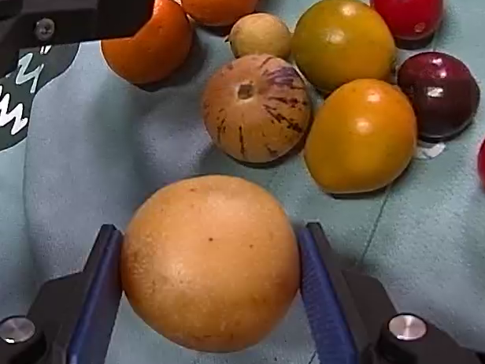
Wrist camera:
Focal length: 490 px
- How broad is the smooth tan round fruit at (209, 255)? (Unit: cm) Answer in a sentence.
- I'd put it at 4.2 cm.
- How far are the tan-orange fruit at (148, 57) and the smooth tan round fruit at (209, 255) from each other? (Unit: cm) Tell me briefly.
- Around 13.1 cm.
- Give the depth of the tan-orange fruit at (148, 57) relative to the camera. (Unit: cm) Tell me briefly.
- Roughly 21.8 cm.
